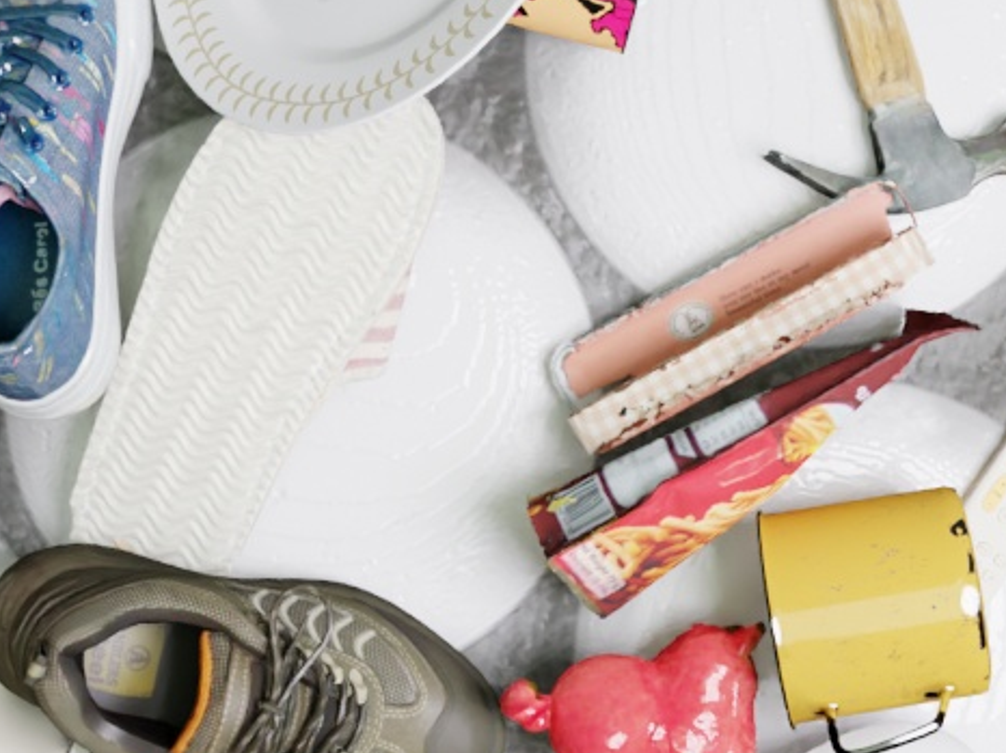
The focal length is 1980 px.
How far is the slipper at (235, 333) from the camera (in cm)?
89.7
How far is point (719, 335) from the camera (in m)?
0.88
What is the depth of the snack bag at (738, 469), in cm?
88.5
